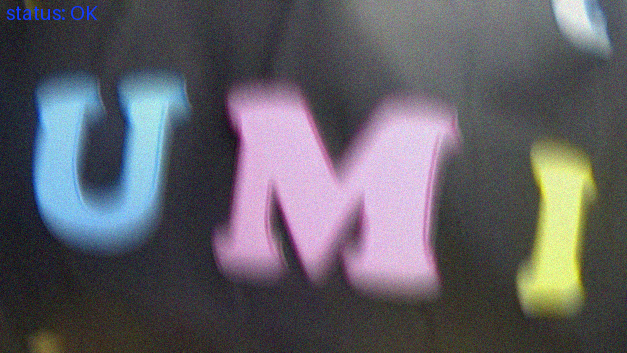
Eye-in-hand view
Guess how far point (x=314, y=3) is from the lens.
22.2 in
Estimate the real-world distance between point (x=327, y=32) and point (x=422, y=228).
15.9 in
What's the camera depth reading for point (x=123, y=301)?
20.2 in
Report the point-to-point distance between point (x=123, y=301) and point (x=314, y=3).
26.8 in
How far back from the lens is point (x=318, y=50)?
21.7 in
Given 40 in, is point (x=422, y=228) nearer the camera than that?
yes
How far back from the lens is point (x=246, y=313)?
20.0 in
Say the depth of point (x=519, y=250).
19.8 in
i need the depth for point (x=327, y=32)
21.9 in
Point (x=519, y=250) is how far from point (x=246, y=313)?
18.6 in
